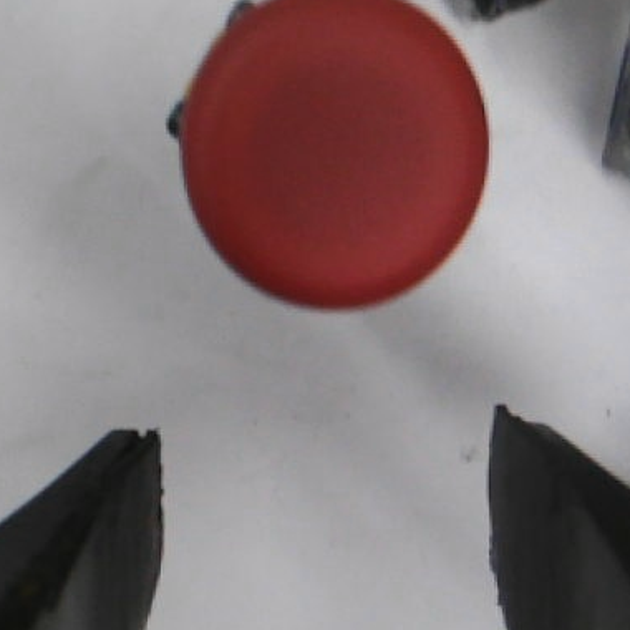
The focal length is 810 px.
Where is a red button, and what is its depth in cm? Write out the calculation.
Location: (335, 131)
Edge pixels: (186, 183), (484, 108)
Size in pixels = √((484 − 186)² + (183 − 108)²) = 307 px
True size ≈ 3.8 cm
Distance from the camera = focal length × true size / size in pixels = 810 × 3.8 / 307 = 10.0 cm
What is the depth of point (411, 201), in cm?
10.0
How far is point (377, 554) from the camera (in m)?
0.195
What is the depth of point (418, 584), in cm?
19.8
